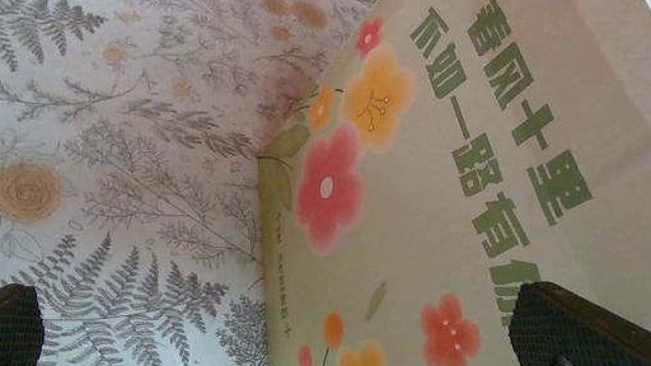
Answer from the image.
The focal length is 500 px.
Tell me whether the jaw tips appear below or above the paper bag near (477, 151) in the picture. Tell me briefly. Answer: In the picture, the jaw tips are below the paper bag near (477, 151).
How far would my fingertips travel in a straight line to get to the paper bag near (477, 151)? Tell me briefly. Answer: Distance is 12.0 centimetres.
